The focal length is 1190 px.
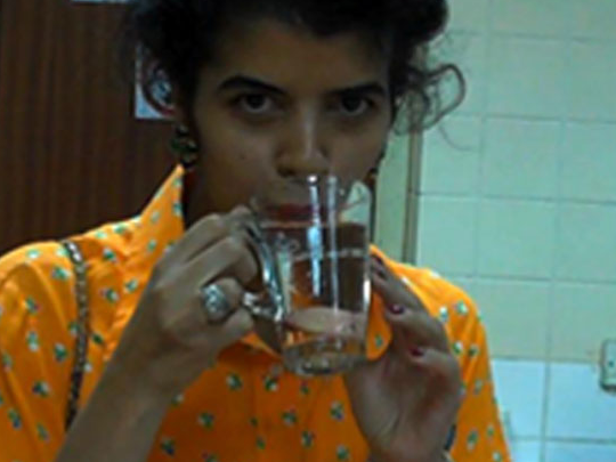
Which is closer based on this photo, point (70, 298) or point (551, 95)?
point (70, 298)

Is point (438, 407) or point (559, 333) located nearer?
point (438, 407)

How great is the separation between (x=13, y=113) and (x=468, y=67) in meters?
0.87

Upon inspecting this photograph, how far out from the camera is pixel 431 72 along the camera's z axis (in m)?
1.09

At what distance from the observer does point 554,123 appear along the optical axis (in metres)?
2.25

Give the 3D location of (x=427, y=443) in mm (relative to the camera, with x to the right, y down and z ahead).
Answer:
(90, 161, 899)

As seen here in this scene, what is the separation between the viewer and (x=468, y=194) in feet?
7.37

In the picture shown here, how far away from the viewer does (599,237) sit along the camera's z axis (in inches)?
89.3

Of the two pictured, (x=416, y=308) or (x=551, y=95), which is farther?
(x=551, y=95)

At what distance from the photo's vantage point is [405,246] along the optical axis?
2299mm

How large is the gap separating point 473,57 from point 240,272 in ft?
4.93

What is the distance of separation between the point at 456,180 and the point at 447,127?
10cm

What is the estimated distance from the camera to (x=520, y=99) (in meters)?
2.24

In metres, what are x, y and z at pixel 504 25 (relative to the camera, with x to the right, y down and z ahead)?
(0.37, -0.38, 2.23)

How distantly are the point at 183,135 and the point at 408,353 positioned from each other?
251 millimetres

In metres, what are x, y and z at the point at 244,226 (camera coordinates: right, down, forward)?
(-0.04, 0.00, 0.82)

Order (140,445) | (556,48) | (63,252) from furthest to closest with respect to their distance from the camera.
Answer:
1. (556,48)
2. (63,252)
3. (140,445)

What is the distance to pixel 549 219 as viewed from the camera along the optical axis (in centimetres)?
226

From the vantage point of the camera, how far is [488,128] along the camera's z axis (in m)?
2.24

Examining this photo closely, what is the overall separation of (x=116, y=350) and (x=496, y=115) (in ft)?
5.07

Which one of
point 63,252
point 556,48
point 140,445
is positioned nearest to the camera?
point 140,445

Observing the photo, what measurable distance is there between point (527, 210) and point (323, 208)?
4.81 feet

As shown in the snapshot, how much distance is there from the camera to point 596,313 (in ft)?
7.46
